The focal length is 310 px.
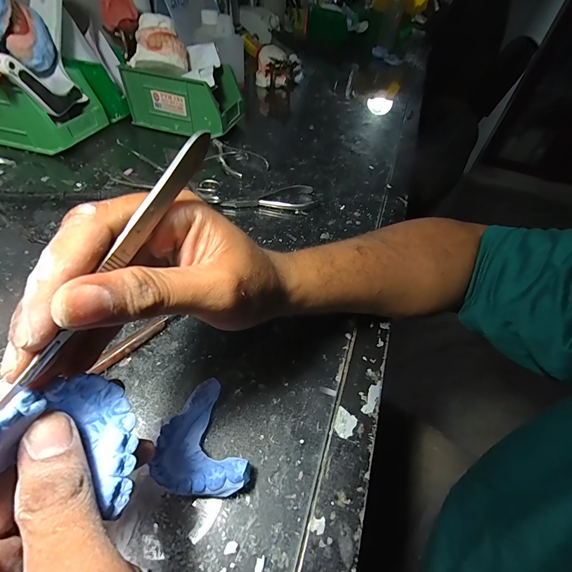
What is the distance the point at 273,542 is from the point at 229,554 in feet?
0.085

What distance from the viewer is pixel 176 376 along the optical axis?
9.56 inches

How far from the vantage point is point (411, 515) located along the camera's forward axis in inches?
15.02

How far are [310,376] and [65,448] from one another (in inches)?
6.83

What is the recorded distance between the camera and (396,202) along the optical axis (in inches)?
17.08

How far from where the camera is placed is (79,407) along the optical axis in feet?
0.427

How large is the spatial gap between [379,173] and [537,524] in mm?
438

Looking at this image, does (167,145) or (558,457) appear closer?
(558,457)

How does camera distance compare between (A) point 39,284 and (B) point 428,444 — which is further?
(B) point 428,444

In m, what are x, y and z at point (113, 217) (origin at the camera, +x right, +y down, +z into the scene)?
(-0.066, -0.026, 0.117)

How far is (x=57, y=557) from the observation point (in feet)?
0.299

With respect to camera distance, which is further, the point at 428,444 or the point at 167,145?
the point at 167,145

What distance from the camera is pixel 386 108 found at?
6.218ft

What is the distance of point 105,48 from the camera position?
524 millimetres

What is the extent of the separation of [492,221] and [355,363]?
2.311 metres

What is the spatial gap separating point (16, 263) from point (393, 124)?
65.9 cm

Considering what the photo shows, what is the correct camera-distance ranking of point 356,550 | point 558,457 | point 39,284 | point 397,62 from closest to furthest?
point 39,284, point 356,550, point 558,457, point 397,62

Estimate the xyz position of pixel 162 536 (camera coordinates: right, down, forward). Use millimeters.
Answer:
(-72, 146, 179)

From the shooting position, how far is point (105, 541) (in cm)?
9.8

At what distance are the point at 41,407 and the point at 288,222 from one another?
1.022ft

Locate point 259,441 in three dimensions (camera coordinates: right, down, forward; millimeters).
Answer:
(-19, 110, 218)

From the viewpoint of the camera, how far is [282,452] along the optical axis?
213 millimetres

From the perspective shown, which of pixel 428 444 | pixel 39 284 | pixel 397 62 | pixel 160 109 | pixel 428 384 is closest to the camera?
pixel 39 284
